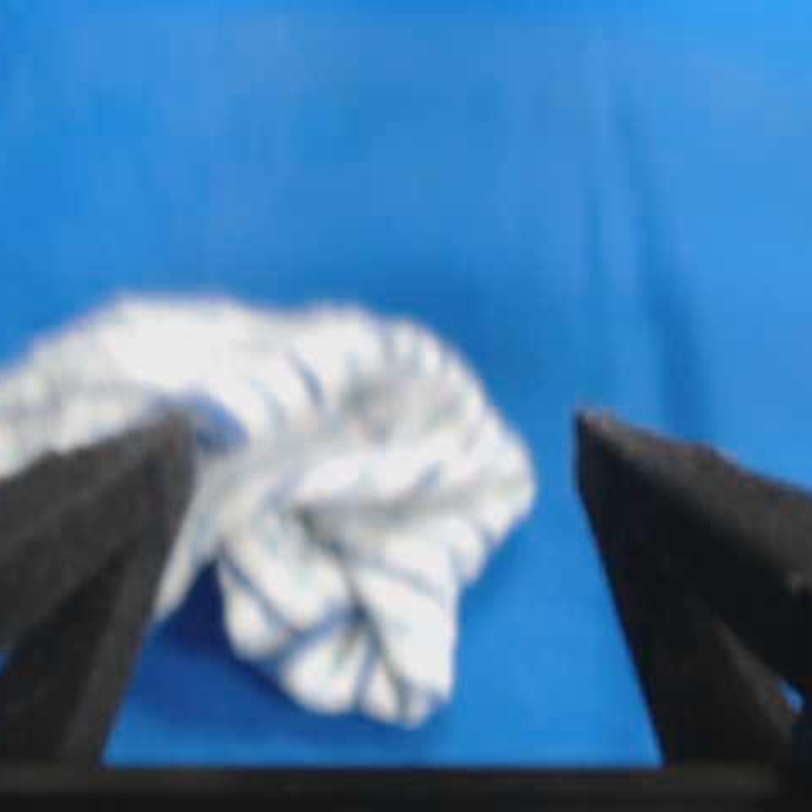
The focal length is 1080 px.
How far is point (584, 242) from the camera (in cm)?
41.6
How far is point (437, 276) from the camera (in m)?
0.40
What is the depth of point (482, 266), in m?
0.41
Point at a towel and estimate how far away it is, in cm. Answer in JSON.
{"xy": [290, 506], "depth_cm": 28.5}
